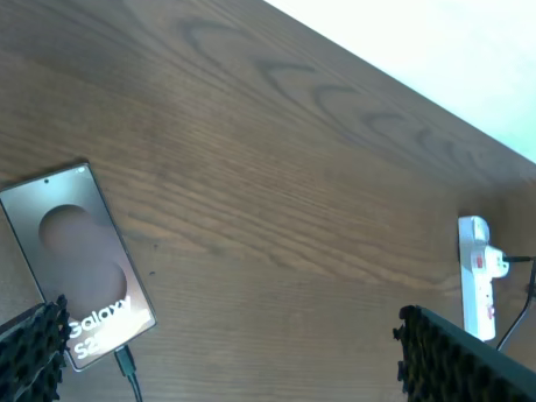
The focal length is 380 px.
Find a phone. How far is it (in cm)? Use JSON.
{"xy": [68, 234], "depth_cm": 32.4}
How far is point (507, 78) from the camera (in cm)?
62.8
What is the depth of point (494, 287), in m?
0.712
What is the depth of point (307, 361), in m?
0.446
